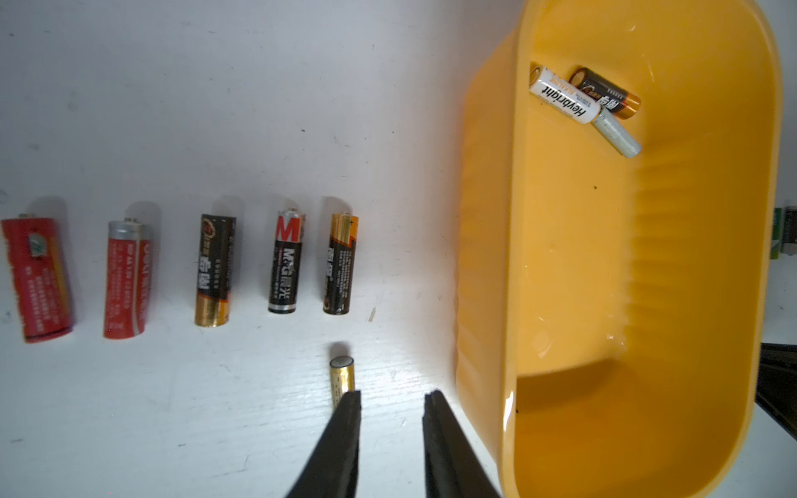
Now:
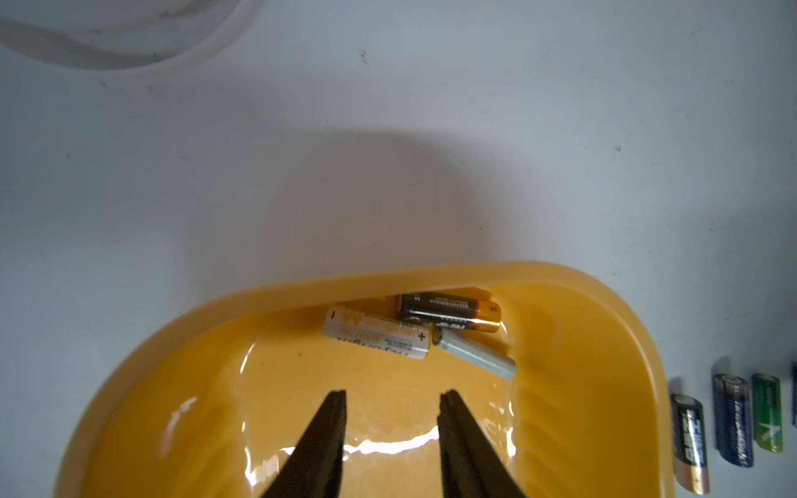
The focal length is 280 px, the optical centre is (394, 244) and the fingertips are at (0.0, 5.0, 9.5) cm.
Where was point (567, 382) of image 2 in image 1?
[690, 134]
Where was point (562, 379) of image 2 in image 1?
[685, 134]
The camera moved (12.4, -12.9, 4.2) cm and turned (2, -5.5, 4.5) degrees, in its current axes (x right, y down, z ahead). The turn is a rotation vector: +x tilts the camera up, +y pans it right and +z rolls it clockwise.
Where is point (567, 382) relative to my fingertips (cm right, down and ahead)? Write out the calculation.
In image 1: (690, 134)
Lens distortion: small
With the camera's turn undone = (690, 134) rotated by (-2, 5.5, -4.5) degrees = (737, 107)
Shift in y = 107 - 382 = -275 px
Pixels from centre = 107 - 244 = -137 px
Depth = (focal length * move down - pixels from centre * move ahead) / shift = (280 * (-12.9) - (-137) * 4.2) / (-275) = (-3612 - (-575.4)) / (-275) = -3036.6 / (-275) = 11.0 cm
Right of the camera: about 6.8 cm
Down from the camera: about 5.2 cm
From the fingertips = (right, down, depth) - fingertips = (6.8, 5.2, 11.0) - (0.0, 5.0, 9.5) = (6.8, 0.2, 1.5) cm
Would the fingertips close on that exact spot? no
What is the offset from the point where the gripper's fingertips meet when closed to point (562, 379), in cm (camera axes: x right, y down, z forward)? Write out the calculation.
In image 1: (685, 134)
Lens distortion: small
With the camera's turn undone = (685, 134) rotated by (-2, 5.5, -4.5) degrees = (731, 108)
Shift in y = 108 - 379 = -271 px
Pixels from centre = 108 - 244 = -136 px
Depth = (focal length * move down - pixels from centre * move ahead) / shift = (280 * (-12.9) - (-136) * 4.2) / (-271) = (-3612 - (-571.2)) / (-271) = -3040.8 / (-271) = 11.2 cm
Right of the camera: about 6.7 cm
Down from the camera: about 5.1 cm
From the fingertips = (right, down, depth) - fingertips = (6.7, 5.1, 11.2) - (0.0, 5.0, 9.5) = (6.7, 0.1, 1.7) cm
Would the fingertips close on that exact spot? no
